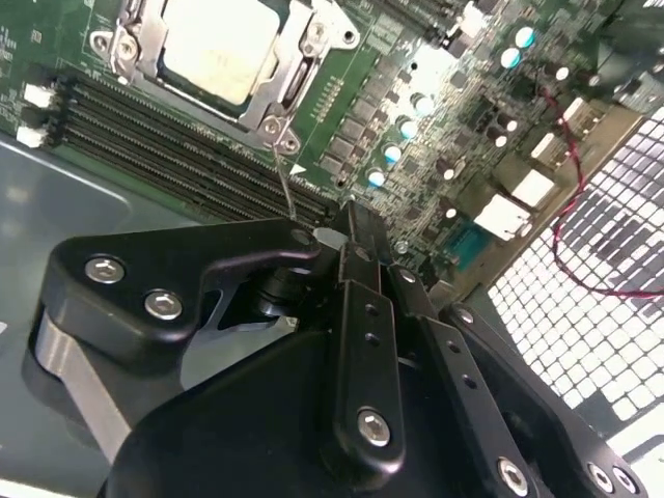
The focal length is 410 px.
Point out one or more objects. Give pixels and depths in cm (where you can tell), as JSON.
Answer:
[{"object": "cpu", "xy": [216, 47], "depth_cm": 17.7}, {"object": "thin socket lever wire", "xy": [282, 178]}]

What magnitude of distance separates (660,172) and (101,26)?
236 millimetres

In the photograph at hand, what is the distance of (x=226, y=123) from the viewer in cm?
19.9

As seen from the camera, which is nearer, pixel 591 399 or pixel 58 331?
pixel 58 331

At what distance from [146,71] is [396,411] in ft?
0.596

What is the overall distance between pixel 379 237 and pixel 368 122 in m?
0.079

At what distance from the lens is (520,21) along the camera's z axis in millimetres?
180

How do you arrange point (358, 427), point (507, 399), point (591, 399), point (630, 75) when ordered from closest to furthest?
point (358, 427), point (507, 399), point (591, 399), point (630, 75)

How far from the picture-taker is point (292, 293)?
0.110m

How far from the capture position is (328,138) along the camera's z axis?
0.206m

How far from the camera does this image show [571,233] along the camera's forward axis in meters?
0.175

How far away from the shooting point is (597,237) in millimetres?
163

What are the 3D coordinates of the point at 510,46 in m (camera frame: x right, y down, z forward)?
(0.081, -0.091, 0.183)

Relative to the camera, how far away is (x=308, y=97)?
19.6 centimetres

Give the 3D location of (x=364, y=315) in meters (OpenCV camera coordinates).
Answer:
(0.007, 0.015, 0.089)

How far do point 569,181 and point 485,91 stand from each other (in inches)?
2.27

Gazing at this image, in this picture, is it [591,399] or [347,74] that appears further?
[347,74]

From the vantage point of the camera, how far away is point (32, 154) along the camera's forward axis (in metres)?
0.202
